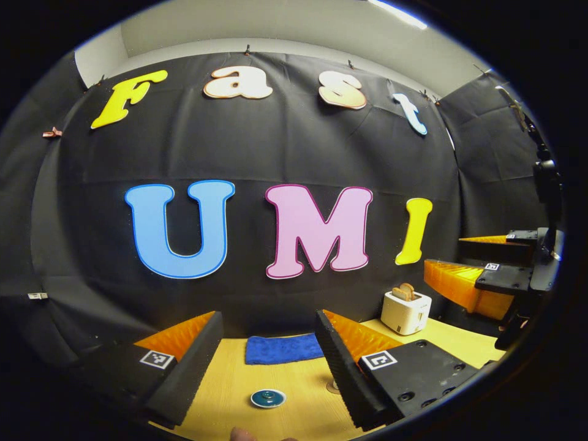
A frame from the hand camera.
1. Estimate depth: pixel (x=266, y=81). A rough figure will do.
Roughly 0.53 m
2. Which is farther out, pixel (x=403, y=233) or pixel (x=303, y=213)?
Pixel (x=403, y=233)
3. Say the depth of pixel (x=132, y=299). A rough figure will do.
Roughly 0.43 m
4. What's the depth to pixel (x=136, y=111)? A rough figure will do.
Roughly 0.39 m
